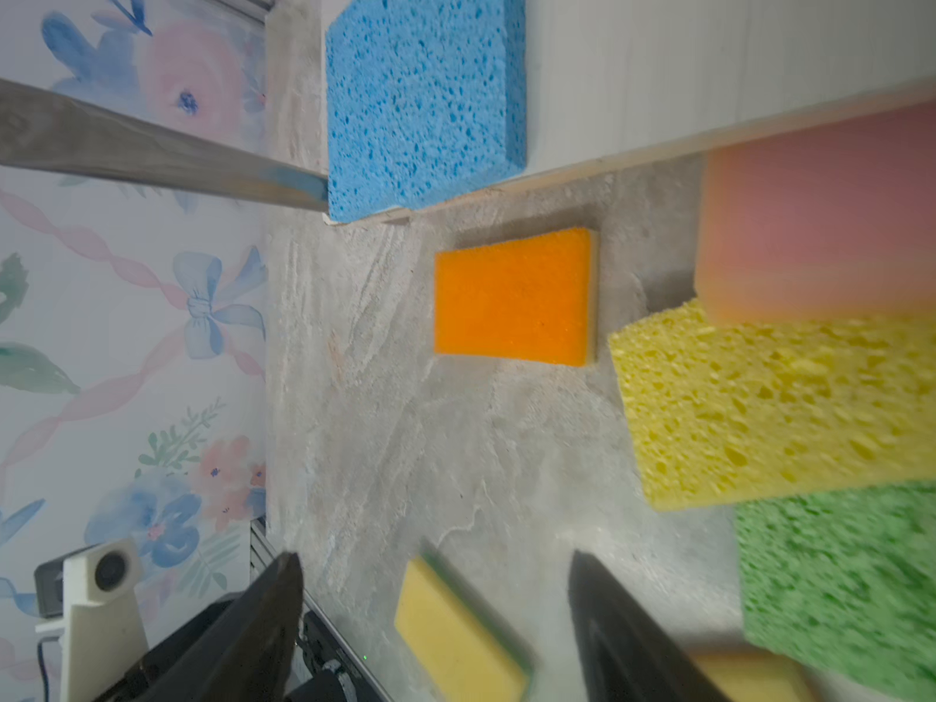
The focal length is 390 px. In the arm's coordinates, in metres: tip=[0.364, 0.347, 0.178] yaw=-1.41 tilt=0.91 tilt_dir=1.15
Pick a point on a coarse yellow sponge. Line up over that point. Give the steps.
Coarse yellow sponge: at (766, 410)
Going straight down, the gripper lands at: (654, 449)
Gap right in the picture ~ 0.049 m
Gap up in the picture ~ 0.029 m
Picture right, in the arm's axes = (cos(yaw), sin(yaw)) = (cos(-1.41), sin(-1.41)) = (0.160, -0.987)
Picture up, in the arm's axes = (-sin(yaw), cos(yaw)) = (0.987, 0.160)
Move = gap right * picture right + gap up * picture up = 0.049 * (0.160, -0.987) + 0.029 * (0.987, 0.160) = (0.036, -0.044) m
Goal = tip + move = (0.364, 0.347) + (0.036, -0.044) = (0.400, 0.303) m
Distance to move = sqrt(0.036**2 + (-0.044)**2) = 0.057 m
Already lined up (within 0.02 m)? 0.057 >= 0.02, so no
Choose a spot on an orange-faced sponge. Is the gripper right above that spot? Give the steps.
Orange-faced sponge: at (513, 291)
Going straight down, the gripper lands at: (654, 449)
Gap right in the picture ~ -0.073 m
Gap up in the picture ~ 0.082 m
Picture right, in the arm's axes = (cos(yaw), sin(yaw)) = (cos(-1.41), sin(-1.41)) = (0.160, -0.987)
Picture up, in the arm's axes = (-sin(yaw), cos(yaw)) = (0.987, 0.160)
Move = gap right * picture right + gap up * picture up = -0.073 * (0.160, -0.987) + 0.082 * (0.987, 0.160) = (0.069, 0.085) m
Goal = tip + move = (0.364, 0.347) + (0.069, 0.085) = (0.433, 0.432) m
Distance to move = sqrt(0.069**2 + 0.085**2) = 0.109 m
Lined up (within 0.02 m)? 0.109 >= 0.02, so no
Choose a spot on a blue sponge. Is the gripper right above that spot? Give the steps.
Blue sponge: at (427, 79)
Going straight down, the gripper lands at: (654, 449)
Gap right in the picture ~ -0.080 m
Gap up in the picture ~ 0.177 m
Picture right, in the arm's axes = (cos(yaw), sin(yaw)) = (cos(-1.41), sin(-1.41)) = (0.160, -0.987)
Picture up, in the arm's axes = (-sin(yaw), cos(yaw)) = (0.987, 0.160)
Move = gap right * picture right + gap up * picture up = -0.080 * (0.160, -0.987) + 0.177 * (0.987, 0.160) = (0.162, 0.107) m
Goal = tip + move = (0.364, 0.347) + (0.162, 0.107) = (0.526, 0.454) m
Distance to move = sqrt(0.162**2 + 0.107**2) = 0.194 m
Lined up (within 0.02 m)? 0.194 >= 0.02, so no
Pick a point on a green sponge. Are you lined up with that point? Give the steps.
Green sponge: at (883, 574)
Going straight down, the gripper lands at: (654, 449)
Gap right in the picture ~ 0.079 m
Gap up in the picture ~ -0.023 m
Picture right, in the arm's axes = (cos(yaw), sin(yaw)) = (cos(-1.41), sin(-1.41)) = (0.160, -0.987)
Picture up, in the arm's axes = (-sin(yaw), cos(yaw)) = (0.987, 0.160)
Move = gap right * picture right + gap up * picture up = 0.079 * (0.160, -0.987) + (-0.023) * (0.987, 0.160) = (-0.010, -0.082) m
Goal = tip + move = (0.364, 0.347) + (-0.010, -0.082) = (0.354, 0.265) m
Distance to move = sqrt((-0.010)**2 + (-0.082)**2) = 0.083 m
Lined up (within 0.02 m)? 0.083 >= 0.02, so no
